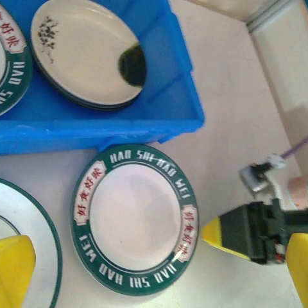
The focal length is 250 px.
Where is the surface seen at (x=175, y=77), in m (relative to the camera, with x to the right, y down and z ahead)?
(0.028, -0.099, 0.324)

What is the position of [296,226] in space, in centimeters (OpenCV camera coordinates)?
(16.6, 8.4, 29.1)

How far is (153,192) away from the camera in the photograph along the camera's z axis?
1.145 feet

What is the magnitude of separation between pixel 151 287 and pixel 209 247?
0.12 m

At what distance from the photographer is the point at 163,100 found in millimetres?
345

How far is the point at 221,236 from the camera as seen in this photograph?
0.31 meters

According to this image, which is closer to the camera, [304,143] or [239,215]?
[239,215]

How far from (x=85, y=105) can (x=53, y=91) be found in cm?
4.3

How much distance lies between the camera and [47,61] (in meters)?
0.29

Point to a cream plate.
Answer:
(81,54)

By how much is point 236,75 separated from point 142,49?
0.959 ft

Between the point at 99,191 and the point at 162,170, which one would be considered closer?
the point at 99,191

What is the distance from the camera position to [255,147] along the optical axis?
1.731ft

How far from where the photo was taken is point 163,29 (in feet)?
1.09

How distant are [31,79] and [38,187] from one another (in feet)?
0.41

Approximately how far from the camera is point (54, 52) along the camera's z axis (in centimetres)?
30.3

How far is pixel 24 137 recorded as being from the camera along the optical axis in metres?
0.19

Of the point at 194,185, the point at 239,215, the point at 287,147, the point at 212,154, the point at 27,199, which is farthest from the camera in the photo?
the point at 287,147
